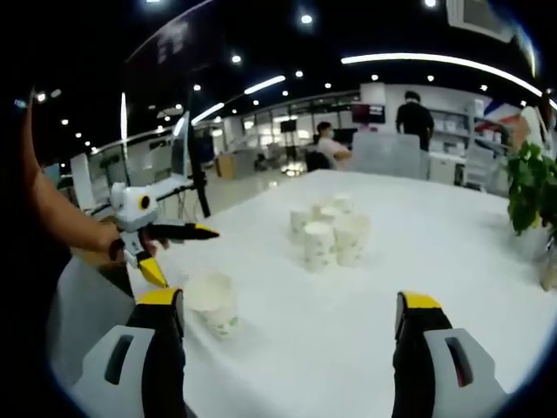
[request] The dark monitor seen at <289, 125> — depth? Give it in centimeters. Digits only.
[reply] 448.6
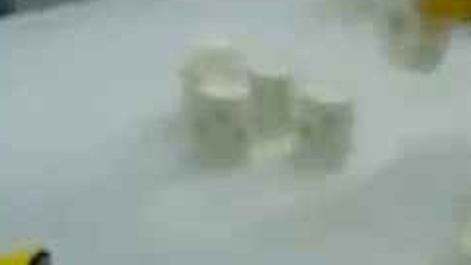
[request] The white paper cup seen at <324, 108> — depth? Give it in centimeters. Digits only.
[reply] 39.6
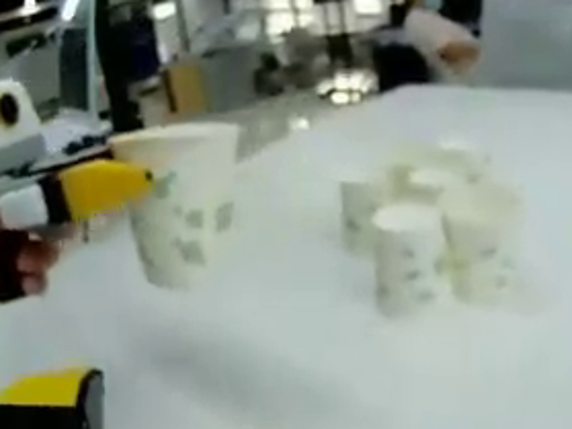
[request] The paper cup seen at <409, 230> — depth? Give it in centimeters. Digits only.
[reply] 31.4
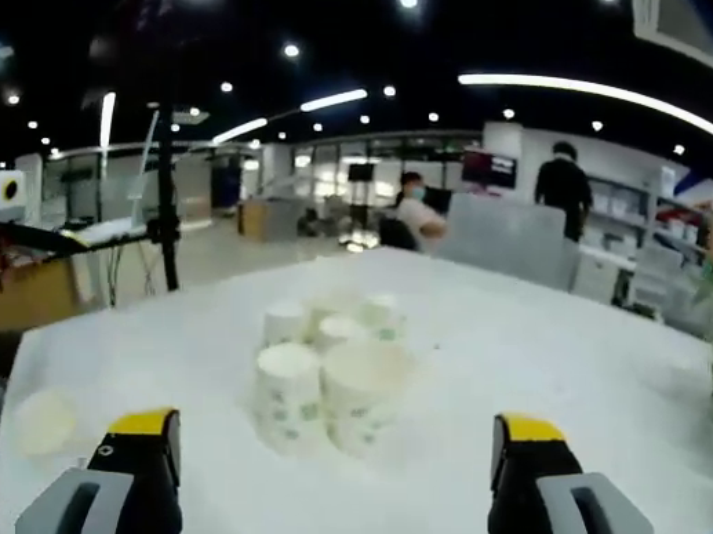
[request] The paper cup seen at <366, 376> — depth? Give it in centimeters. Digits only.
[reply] 21.9
